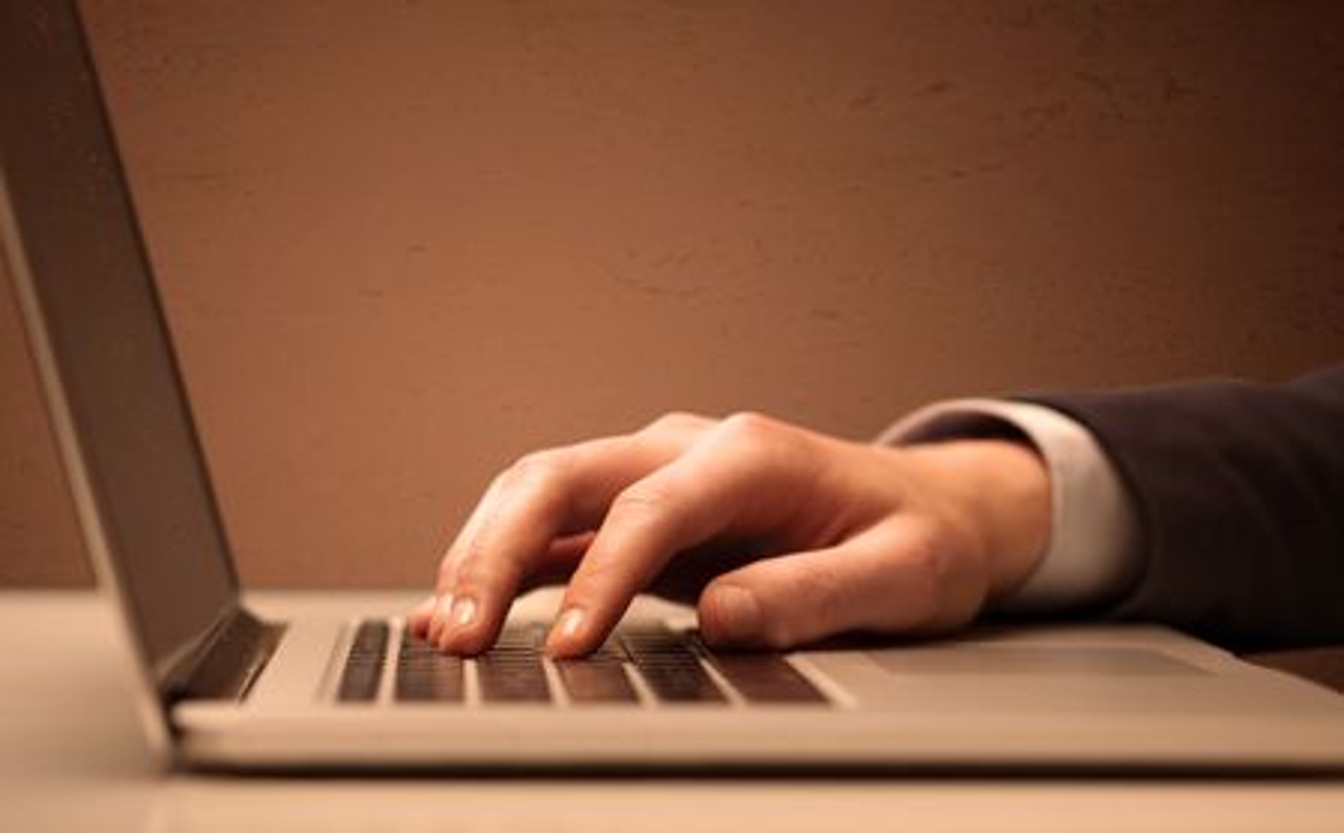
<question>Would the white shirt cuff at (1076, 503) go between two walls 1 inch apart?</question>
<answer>no</answer>
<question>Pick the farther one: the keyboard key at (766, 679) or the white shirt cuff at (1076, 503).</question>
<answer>the white shirt cuff</answer>
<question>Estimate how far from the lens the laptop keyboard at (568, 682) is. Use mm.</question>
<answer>511 millimeters</answer>
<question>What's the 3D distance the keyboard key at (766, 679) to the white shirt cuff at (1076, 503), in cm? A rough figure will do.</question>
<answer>20 centimeters</answer>
